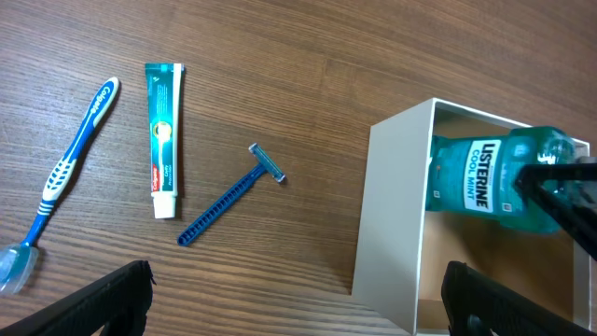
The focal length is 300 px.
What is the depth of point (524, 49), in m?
0.430
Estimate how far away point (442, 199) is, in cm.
26.3
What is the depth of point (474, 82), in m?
0.395
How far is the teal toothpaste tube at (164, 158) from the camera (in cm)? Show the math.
True size: about 14.2 cm
Edge pixels: (164, 63), (164, 217)
Size in pixels = 217 - 63 = 154 px
Depth = focal length * true size / size in pixels = 300 * 14.2 / 154 = 27.7 cm
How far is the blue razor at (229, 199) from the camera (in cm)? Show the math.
True size: about 11.1 cm
Edge pixels: (184, 245), (271, 158)
Size in pixels = sqrt((271 - 184)^2 + (245 - 158)^2) = 123 px
Depth = focal length * true size / size in pixels = 300 * 11.1 / 123 = 27.1 cm
